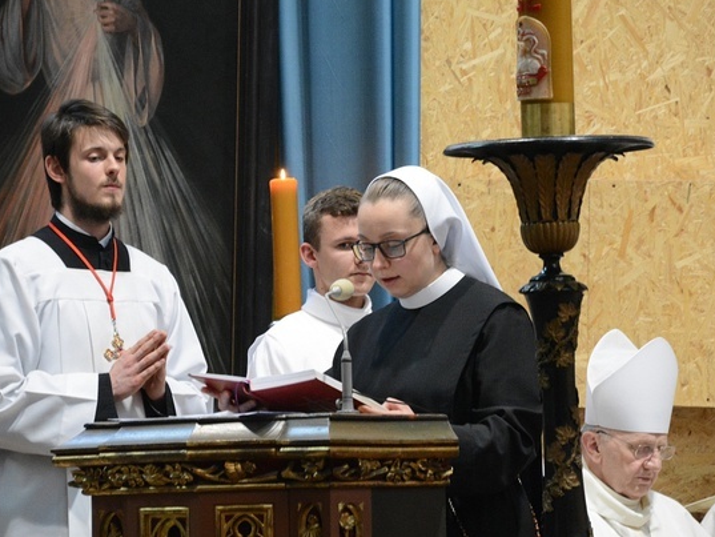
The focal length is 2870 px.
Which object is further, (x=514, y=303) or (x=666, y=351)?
(x=666, y=351)

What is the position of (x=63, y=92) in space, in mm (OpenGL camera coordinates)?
(-1163, 695, -11324)

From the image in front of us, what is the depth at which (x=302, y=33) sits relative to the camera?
11.6 meters

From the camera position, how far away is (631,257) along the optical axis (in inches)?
441

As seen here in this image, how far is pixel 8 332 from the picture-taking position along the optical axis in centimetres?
824

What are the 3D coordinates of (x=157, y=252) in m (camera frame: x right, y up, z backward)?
(-0.80, 0.06, -11.47)

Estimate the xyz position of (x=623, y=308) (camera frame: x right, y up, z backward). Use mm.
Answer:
(1036, -155, -11151)

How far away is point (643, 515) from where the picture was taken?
9574 mm

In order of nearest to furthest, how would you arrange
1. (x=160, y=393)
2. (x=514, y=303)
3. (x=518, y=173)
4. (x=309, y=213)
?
(x=518, y=173)
(x=514, y=303)
(x=160, y=393)
(x=309, y=213)

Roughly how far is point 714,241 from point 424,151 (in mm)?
1193

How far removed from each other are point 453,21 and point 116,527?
6.69 m

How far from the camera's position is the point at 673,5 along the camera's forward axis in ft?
37.7

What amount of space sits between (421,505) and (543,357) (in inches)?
13.3

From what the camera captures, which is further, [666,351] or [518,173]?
[666,351]

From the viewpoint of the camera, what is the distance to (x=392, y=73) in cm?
1154

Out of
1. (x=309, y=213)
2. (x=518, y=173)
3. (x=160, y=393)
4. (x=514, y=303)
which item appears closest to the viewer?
(x=518, y=173)

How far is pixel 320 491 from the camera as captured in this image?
15.3ft

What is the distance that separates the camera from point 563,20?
498cm

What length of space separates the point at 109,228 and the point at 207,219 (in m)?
2.53

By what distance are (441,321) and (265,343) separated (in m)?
3.49

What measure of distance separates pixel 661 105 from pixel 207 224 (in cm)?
188

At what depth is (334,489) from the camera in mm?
4629
